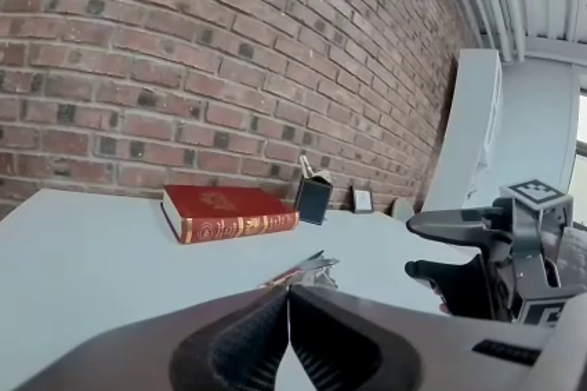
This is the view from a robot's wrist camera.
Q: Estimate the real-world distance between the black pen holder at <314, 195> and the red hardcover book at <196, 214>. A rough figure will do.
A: Close to 315 mm.
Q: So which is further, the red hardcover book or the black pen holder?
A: The black pen holder.
